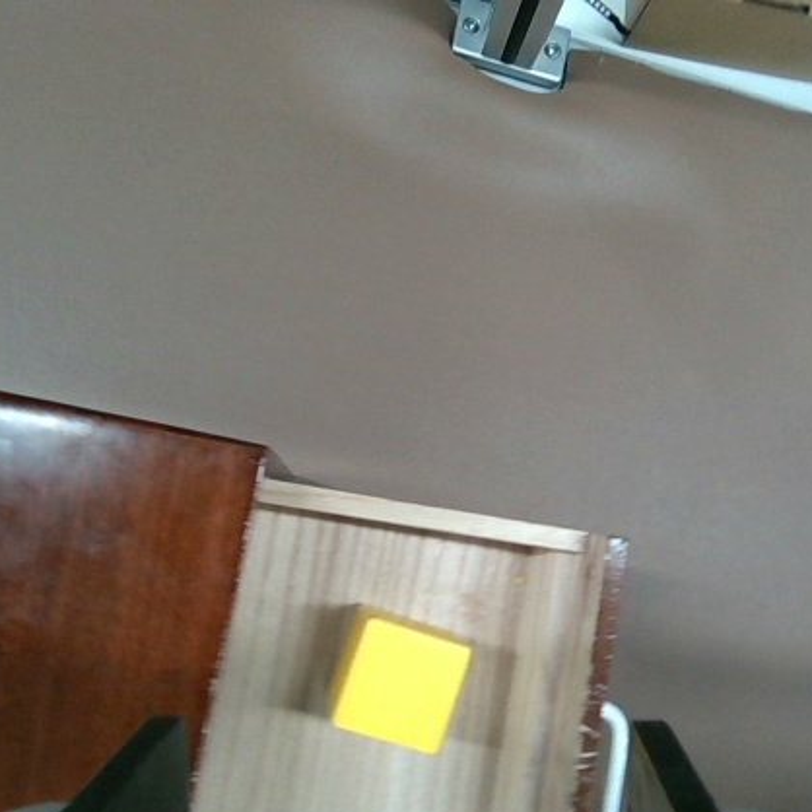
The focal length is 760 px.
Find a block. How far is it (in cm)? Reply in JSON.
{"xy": [401, 680], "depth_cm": 32.7}
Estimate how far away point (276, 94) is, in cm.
49.5
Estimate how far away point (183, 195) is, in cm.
48.2
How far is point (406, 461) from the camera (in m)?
0.496
